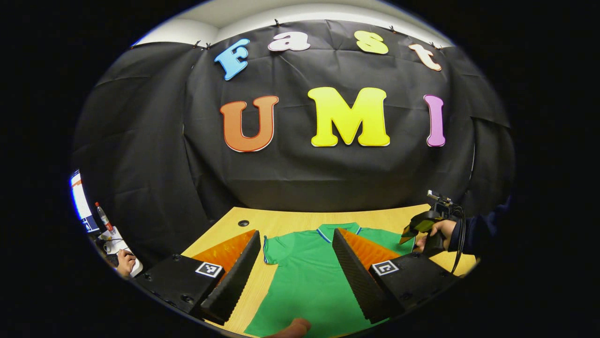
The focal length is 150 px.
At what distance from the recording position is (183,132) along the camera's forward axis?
1.969 feet

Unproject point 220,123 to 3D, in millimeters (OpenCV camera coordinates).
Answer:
(-395, -273, 642)

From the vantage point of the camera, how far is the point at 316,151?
0.597 metres

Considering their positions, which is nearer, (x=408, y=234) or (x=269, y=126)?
(x=408, y=234)

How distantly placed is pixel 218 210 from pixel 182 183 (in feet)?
0.892

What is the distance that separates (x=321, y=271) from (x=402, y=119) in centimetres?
71.3

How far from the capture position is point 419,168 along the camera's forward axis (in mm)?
525

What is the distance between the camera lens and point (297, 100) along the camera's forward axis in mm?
574

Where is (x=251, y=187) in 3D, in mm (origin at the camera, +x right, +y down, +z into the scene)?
(-225, 84, 674)

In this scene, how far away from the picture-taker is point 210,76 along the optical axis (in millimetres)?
564

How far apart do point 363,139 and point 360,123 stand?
0.254 feet

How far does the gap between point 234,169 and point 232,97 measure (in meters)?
0.407

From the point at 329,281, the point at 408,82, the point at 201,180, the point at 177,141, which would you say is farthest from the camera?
the point at 201,180

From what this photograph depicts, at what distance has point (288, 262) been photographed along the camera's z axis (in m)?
0.375

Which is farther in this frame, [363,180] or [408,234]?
[363,180]

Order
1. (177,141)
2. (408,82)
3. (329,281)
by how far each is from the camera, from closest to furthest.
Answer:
(329,281), (408,82), (177,141)

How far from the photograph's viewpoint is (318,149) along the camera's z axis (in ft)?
1.949

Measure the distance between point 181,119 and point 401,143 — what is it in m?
1.083

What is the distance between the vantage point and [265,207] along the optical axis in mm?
702

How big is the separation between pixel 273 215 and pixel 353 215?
0.362 meters

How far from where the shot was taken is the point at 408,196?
57.6 cm

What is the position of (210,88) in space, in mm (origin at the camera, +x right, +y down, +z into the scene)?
(-481, -514, 585)

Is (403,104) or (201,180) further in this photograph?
(201,180)
